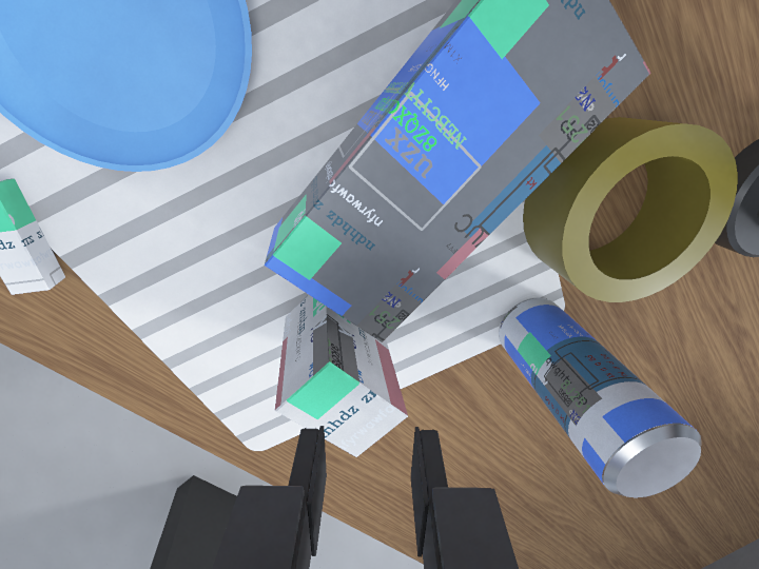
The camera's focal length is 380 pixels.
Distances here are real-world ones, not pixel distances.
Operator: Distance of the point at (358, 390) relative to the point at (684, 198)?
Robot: 23.6 cm
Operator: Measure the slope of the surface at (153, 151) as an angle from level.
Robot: 31 deg
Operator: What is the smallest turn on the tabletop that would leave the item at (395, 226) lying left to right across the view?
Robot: 48 deg
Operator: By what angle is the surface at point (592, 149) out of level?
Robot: 90 deg
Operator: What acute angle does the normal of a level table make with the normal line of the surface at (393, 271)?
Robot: 0 deg
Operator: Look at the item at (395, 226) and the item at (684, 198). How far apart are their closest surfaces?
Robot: 2.5 cm
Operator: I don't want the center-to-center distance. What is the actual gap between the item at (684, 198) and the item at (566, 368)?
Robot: 2.4 cm
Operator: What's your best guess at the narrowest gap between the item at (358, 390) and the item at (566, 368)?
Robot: 9.3 cm
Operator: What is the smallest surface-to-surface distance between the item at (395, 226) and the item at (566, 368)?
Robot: 9.5 cm
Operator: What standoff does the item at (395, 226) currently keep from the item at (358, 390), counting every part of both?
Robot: 1.0 cm
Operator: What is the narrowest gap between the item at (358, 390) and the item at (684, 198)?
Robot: 12.2 cm
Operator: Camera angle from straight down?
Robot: 29 deg
